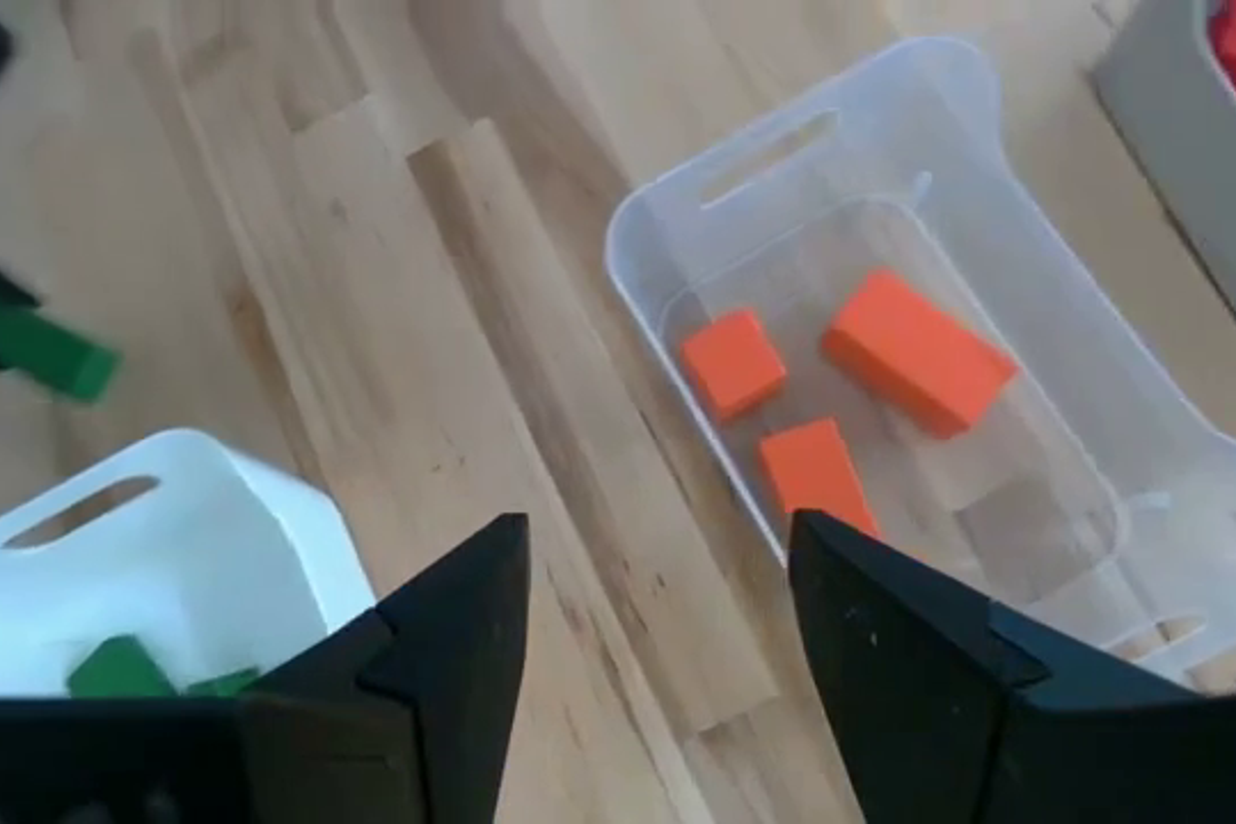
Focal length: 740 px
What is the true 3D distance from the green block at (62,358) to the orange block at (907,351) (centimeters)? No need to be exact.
About 32 cm.
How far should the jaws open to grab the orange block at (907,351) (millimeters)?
About 38 mm.
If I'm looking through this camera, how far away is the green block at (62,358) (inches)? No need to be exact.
About 11 in.
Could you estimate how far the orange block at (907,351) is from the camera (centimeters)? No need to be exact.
About 27 cm.
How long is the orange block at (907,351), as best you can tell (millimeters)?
About 60 mm.
